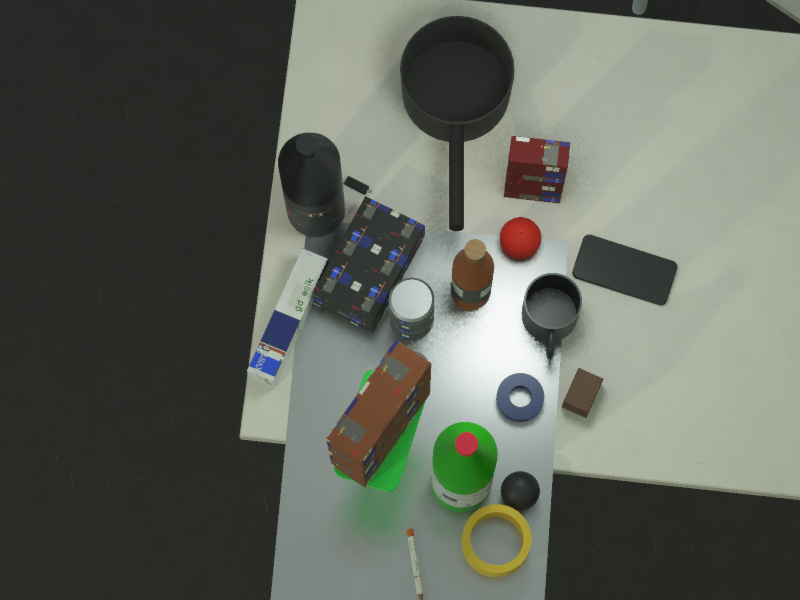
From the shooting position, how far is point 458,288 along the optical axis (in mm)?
3206

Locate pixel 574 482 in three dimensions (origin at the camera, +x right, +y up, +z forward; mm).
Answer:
(328, -343, 4173)

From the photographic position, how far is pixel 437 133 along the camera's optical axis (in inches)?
131.31

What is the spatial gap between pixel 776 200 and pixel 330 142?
2.313ft

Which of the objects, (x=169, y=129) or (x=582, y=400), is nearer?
(x=582, y=400)

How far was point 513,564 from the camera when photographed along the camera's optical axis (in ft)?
10.36

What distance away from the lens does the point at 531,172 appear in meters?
3.21

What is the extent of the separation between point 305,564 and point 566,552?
1.04 m

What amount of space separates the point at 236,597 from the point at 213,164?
0.84m

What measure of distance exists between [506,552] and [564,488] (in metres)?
0.97

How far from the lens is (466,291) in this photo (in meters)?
3.20

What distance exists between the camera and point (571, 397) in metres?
3.23

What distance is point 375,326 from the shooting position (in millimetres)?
3280

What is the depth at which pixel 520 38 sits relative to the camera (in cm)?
340.4

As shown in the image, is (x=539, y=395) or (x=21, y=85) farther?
(x=21, y=85)

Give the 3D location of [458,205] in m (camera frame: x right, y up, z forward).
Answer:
(0.085, 0.137, 3.214)

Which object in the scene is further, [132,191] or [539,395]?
[132,191]
